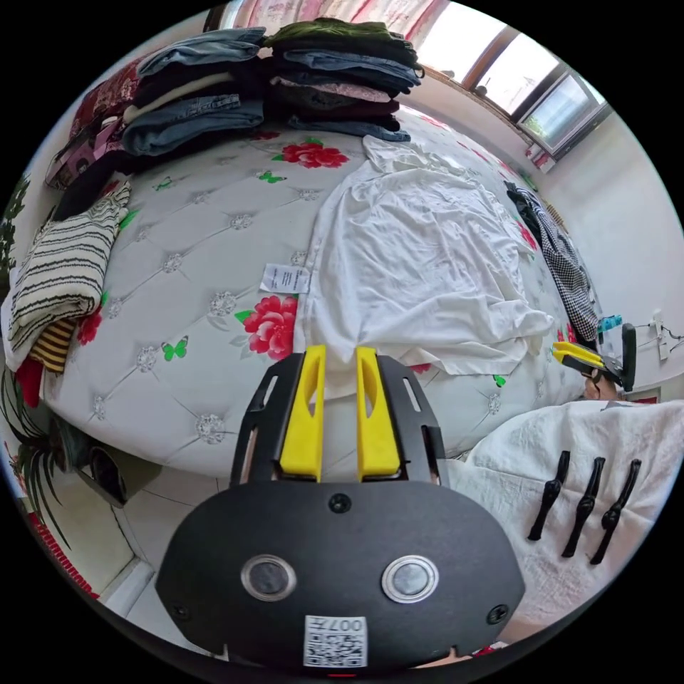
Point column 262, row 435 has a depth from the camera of 6.8 centimeters.
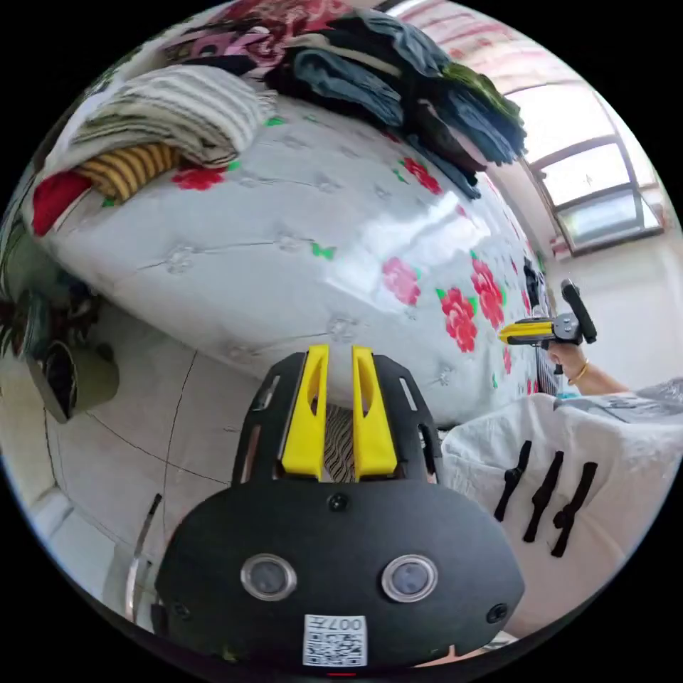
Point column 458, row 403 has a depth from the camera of 21.6 centimeters.
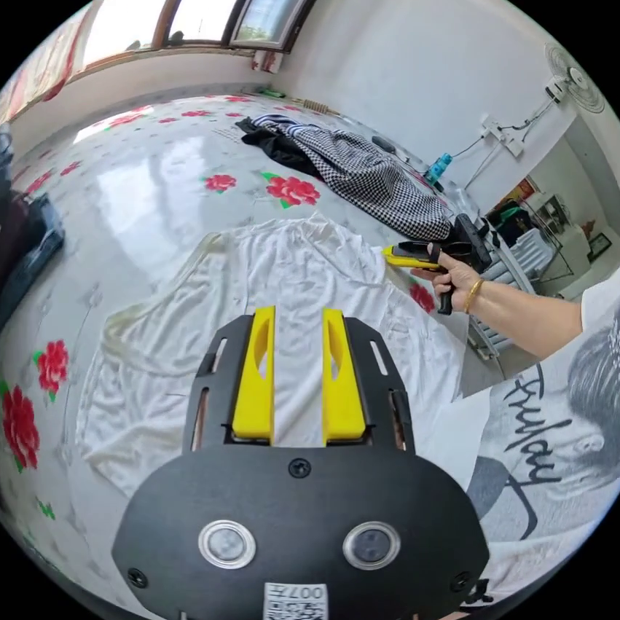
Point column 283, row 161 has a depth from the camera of 50.4 centimeters.
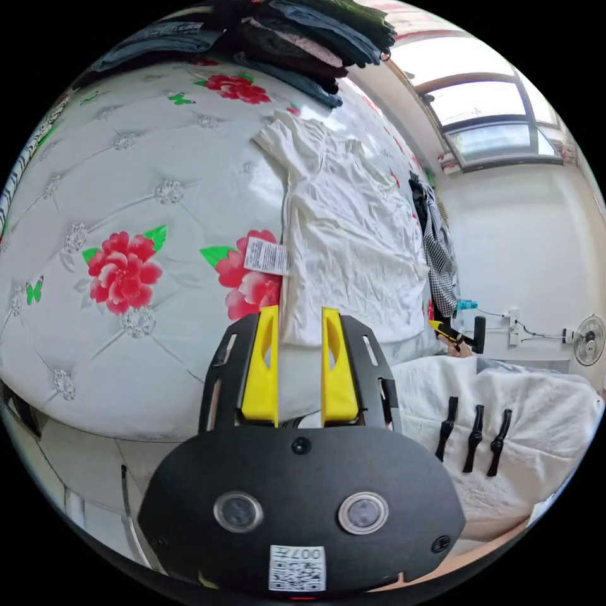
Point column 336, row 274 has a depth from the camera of 27.6 centimeters.
